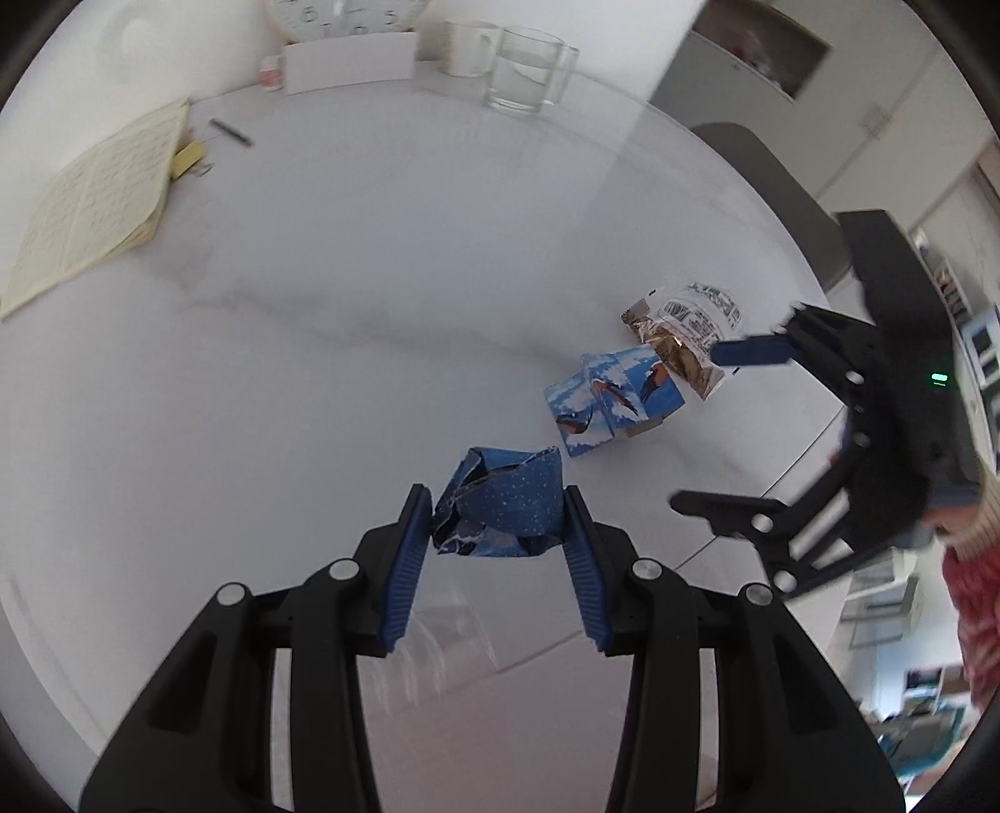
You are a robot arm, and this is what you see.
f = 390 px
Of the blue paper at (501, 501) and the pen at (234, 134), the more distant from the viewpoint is the pen.
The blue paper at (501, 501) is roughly 3.5 centimeters across.
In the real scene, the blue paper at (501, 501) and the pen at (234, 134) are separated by 49.7 centimeters, point to point.
